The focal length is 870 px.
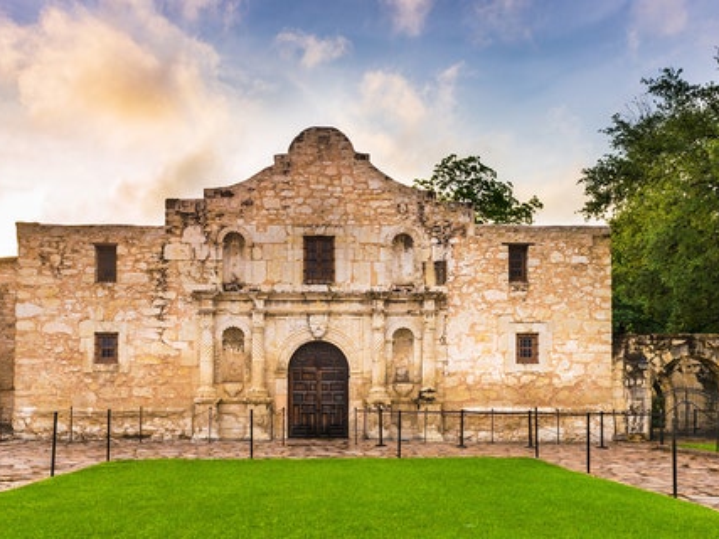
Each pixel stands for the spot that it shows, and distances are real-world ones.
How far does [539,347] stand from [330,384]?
5870 millimetres

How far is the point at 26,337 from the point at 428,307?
1112 centimetres

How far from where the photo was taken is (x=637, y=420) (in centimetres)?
2468

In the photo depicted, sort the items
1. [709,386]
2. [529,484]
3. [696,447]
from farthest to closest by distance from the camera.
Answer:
[709,386] → [696,447] → [529,484]

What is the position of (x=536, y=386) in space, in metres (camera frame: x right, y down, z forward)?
(4.85, 3.22, 24.35)

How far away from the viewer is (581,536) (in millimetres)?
9470

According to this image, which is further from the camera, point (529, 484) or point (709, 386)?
point (709, 386)

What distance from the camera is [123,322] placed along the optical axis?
2363 cm

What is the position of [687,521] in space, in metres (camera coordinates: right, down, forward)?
(3.85, 2.96, 10.52)

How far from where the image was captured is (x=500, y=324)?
2435cm

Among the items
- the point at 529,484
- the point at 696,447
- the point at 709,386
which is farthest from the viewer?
the point at 709,386

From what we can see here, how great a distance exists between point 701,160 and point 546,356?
21.7ft

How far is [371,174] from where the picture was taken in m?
24.4

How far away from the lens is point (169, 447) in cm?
2109

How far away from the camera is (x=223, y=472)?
50.0 ft

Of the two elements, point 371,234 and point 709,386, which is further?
point 709,386

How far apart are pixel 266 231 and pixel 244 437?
5.62 metres

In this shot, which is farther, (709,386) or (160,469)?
(709,386)

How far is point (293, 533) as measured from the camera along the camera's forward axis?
9357mm

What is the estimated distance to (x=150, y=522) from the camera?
990 centimetres

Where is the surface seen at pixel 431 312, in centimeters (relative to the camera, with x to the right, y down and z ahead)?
(197, 117, 2396)

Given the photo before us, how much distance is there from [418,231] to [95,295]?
912cm

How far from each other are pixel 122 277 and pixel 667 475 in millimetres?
14714
